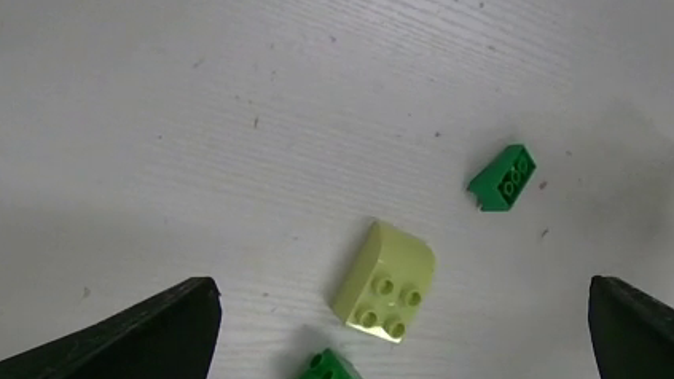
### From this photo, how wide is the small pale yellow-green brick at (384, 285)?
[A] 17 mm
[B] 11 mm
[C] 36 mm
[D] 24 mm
[C]

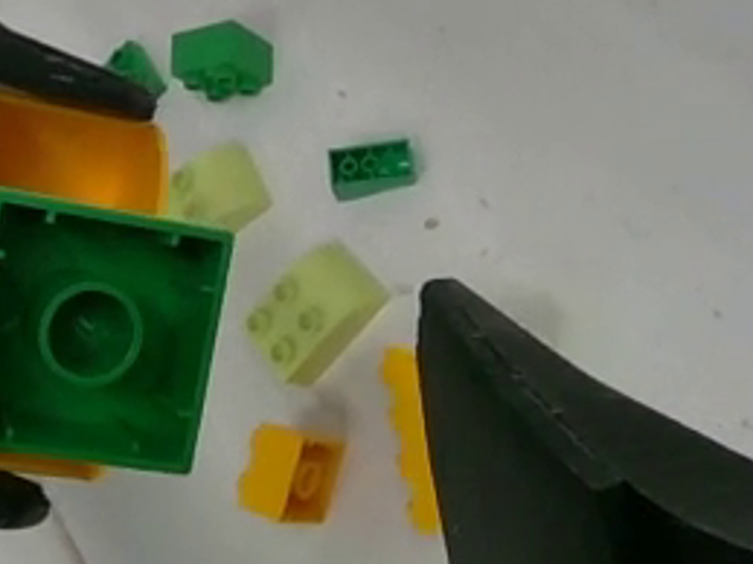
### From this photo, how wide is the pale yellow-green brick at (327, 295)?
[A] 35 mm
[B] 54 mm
[A]

